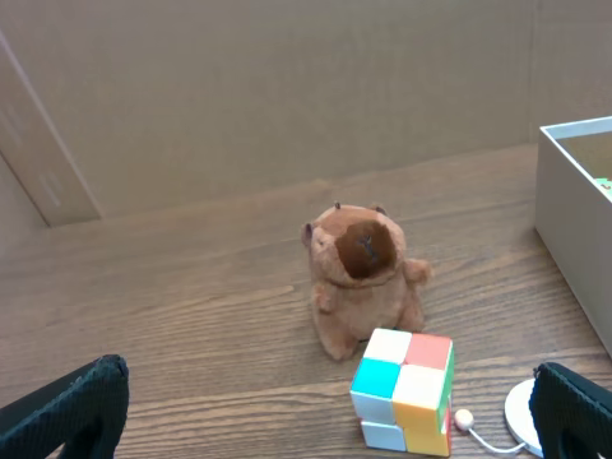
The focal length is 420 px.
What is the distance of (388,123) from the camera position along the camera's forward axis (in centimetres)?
56.9

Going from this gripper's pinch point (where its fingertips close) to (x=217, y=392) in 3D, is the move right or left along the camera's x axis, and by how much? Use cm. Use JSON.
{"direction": "left", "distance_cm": 7.2}

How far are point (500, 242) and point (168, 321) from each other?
33.0 centimetres

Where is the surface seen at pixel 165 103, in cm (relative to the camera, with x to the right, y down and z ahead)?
(-19.0, -17.0, 57.4)

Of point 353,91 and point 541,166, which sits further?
point 353,91

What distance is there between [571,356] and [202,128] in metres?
0.511

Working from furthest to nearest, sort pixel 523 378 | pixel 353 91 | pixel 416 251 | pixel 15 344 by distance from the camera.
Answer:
1. pixel 353 91
2. pixel 15 344
3. pixel 416 251
4. pixel 523 378

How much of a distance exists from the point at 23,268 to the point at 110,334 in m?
0.276

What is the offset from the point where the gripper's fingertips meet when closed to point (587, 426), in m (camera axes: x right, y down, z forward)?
(0.046, 0.002, -0.023)

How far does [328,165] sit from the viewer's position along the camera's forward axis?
607mm

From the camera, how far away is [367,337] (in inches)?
12.20

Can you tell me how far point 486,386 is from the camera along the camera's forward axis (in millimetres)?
263

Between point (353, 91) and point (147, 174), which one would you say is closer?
point (353, 91)

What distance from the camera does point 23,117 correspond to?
603 mm

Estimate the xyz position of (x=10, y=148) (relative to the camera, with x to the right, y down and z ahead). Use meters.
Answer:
(-0.430, -0.119, 0.630)

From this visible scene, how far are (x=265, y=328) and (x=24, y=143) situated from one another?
1.638 feet

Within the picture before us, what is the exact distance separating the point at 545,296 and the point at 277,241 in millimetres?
287

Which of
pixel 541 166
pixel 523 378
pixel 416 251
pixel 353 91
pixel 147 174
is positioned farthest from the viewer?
pixel 147 174

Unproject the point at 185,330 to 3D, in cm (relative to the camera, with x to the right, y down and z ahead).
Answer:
(-11.1, 9.4, 39.2)

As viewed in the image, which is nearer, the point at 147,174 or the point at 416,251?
the point at 416,251

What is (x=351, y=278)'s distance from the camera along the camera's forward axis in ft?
0.901

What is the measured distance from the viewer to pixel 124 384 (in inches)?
3.83

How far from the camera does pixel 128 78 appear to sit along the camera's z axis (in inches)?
22.08

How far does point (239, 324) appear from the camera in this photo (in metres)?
0.380

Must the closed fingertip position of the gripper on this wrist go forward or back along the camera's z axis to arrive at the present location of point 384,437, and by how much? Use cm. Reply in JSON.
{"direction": "forward", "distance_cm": 14.3}

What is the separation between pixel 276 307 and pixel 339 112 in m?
0.302

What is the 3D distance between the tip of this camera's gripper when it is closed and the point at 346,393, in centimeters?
21.0
